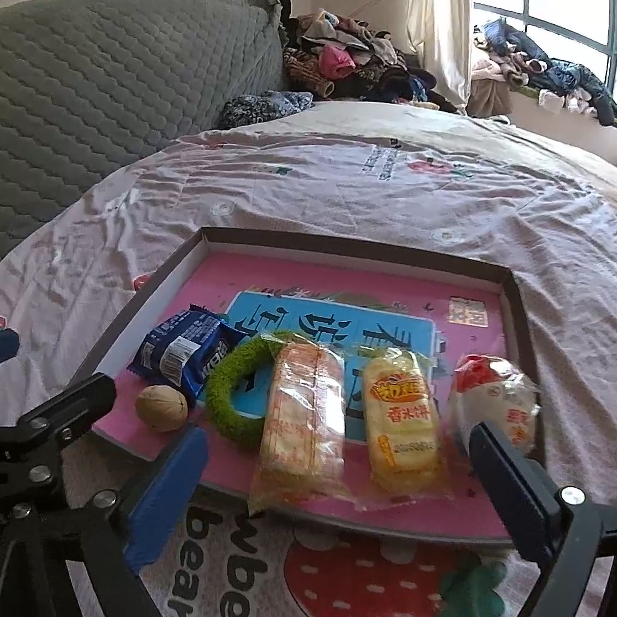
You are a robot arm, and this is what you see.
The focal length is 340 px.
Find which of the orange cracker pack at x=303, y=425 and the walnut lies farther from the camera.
The walnut.
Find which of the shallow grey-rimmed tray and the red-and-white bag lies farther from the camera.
The shallow grey-rimmed tray.
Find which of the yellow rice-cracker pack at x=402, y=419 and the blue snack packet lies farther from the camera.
The blue snack packet.
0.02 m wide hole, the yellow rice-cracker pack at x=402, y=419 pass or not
Nope.
